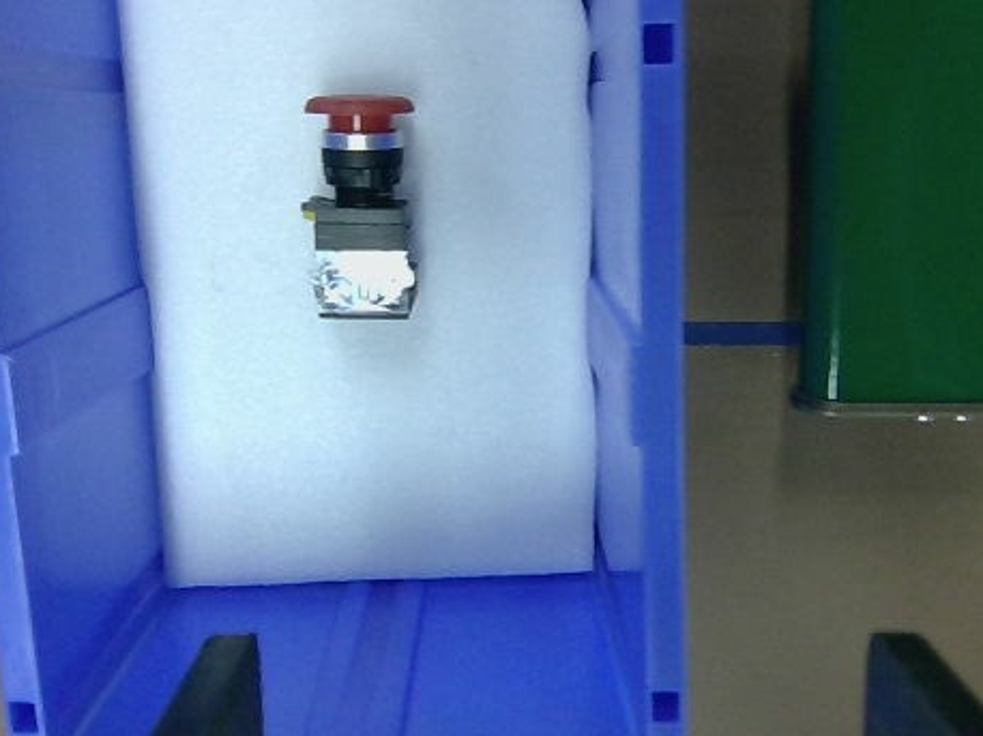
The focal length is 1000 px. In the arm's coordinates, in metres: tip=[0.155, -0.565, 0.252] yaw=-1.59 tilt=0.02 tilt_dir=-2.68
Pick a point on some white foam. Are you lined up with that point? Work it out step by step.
White foam: at (419, 447)
Where the gripper would land: (527, 370)
Gap right in the picture ~ -0.042 m
Gap up in the picture ~ -0.030 m
Picture right, in the arm's axes = (cos(yaw), sin(yaw)) = (cos(-1.59), sin(-1.59)) = (-0.019, -1.000)
Picture up, in the arm's axes = (-sin(yaw), cos(yaw)) = (1.000, -0.019)
Move = gap right * picture right + gap up * picture up = -0.042 * (-0.019, -1.000) + (-0.030) * (1.000, -0.019) = (-0.029, 0.043) m
Target = tip + move = (0.155, -0.565) + (-0.029, 0.043) = (0.126, -0.522) m
Distance to move = sqrt((-0.029)**2 + 0.043**2) = 0.052 m
Lined up (within 0.02 m)? 0.052 >= 0.02, so no
